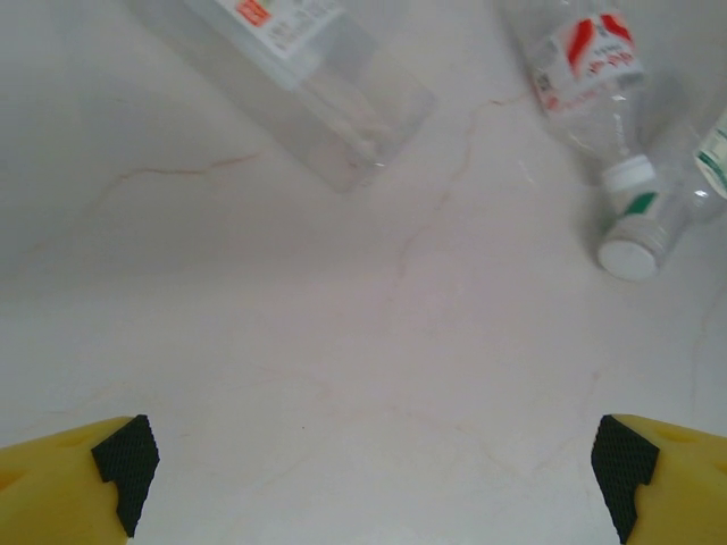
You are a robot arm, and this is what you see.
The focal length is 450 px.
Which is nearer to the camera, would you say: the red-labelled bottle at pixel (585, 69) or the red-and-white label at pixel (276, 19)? The red-and-white label
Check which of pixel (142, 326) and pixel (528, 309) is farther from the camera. Pixel (528, 309)
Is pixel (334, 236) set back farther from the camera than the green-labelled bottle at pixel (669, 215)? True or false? False
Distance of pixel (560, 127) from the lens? Around 13.3 inches
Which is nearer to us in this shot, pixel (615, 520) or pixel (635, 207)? Pixel (615, 520)
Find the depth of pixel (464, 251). Around 11.4 inches
